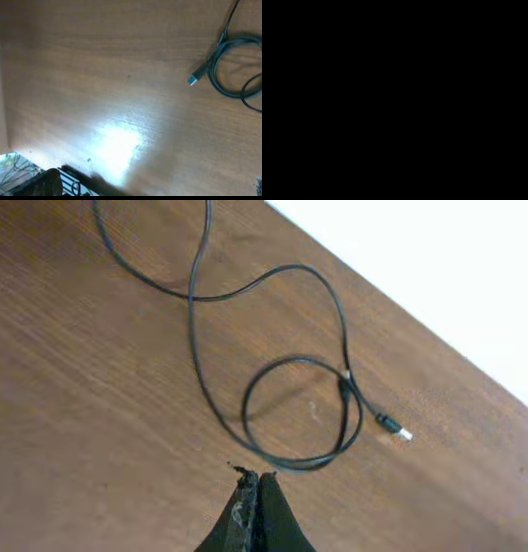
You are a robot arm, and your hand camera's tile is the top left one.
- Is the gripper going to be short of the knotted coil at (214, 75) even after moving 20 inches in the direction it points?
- no
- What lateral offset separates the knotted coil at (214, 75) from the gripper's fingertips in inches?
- 3.1 inches to the right
